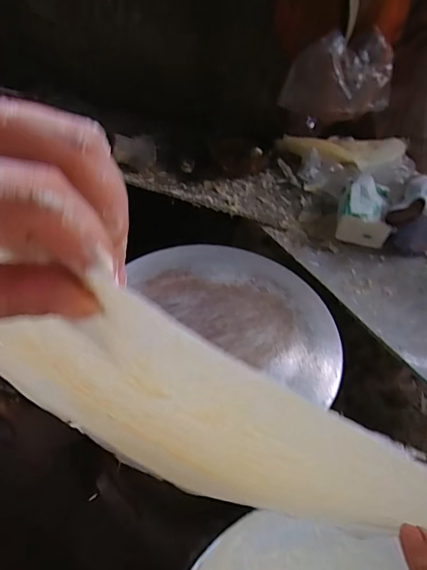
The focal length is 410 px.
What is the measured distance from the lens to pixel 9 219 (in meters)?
0.099

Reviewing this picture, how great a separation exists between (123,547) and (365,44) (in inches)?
42.93

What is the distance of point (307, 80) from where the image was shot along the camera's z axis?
29.92 inches

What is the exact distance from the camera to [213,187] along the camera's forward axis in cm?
83.3

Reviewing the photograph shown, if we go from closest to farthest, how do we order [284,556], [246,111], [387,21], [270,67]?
[284,556], [387,21], [270,67], [246,111]

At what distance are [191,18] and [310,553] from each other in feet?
4.006

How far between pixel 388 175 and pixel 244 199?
0.913 feet

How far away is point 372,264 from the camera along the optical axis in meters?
0.724

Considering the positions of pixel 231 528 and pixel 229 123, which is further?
pixel 229 123

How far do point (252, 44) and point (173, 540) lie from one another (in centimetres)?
120.7

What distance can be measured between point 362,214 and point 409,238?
10.5 centimetres

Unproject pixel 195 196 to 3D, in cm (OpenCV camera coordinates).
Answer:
(-3.7, -17.9, 82.8)

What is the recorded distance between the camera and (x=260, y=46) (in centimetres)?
107.2

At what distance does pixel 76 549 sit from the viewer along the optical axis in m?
0.861

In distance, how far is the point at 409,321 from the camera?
63.9 cm

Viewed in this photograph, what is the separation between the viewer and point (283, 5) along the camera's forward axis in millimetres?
943

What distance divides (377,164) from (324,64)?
0.712 feet

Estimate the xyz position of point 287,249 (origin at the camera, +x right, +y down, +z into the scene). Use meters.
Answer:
(0.135, -0.065, 0.749)

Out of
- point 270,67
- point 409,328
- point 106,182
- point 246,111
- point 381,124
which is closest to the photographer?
point 106,182

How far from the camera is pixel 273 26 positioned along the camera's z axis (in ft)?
3.326

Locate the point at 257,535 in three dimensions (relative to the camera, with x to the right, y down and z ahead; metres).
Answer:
(0.048, 0.273, 0.446)

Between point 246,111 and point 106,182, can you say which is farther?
point 246,111

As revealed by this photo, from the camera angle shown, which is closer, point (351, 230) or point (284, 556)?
point (284, 556)
